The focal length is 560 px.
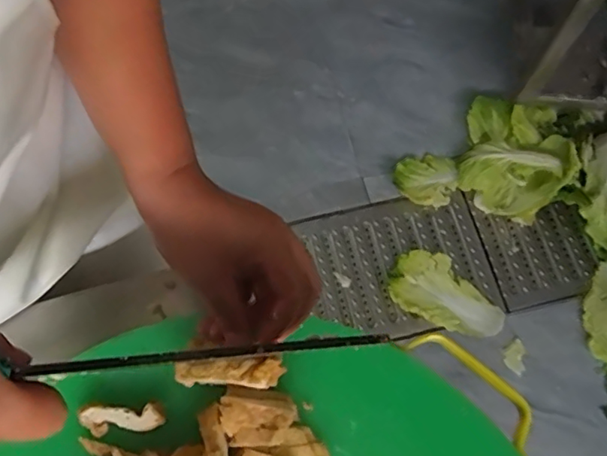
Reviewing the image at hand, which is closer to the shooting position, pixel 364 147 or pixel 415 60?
pixel 364 147

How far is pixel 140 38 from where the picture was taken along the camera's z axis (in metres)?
0.331

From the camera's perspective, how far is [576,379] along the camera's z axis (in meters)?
1.351

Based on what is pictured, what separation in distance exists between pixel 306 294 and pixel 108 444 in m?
0.148

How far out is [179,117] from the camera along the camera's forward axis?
0.345m

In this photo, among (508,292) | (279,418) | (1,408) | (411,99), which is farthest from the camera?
(411,99)

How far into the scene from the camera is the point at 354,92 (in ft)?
4.802

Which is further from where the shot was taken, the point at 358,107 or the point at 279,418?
the point at 358,107

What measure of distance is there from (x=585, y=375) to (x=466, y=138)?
2.059 ft

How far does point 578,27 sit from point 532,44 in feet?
1.419

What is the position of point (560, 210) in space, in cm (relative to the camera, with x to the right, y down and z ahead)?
(59.4, -4.3, 128.9)

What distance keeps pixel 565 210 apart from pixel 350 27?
2.546ft

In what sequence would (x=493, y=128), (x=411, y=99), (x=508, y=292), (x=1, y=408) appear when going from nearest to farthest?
1. (x=1, y=408)
2. (x=508, y=292)
3. (x=493, y=128)
4. (x=411, y=99)

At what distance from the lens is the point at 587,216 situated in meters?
1.253

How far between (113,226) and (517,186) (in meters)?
1.090

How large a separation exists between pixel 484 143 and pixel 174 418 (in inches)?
47.25

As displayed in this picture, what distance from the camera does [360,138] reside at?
140.8cm

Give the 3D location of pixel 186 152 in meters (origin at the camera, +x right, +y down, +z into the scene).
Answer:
(-0.073, -0.047, 0.343)

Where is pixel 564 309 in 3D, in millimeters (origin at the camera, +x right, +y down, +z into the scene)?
(631, 195, 1366)

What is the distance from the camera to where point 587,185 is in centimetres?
124.4

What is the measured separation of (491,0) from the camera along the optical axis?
154.1 centimetres

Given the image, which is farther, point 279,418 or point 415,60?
point 415,60

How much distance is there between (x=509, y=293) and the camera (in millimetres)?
1254
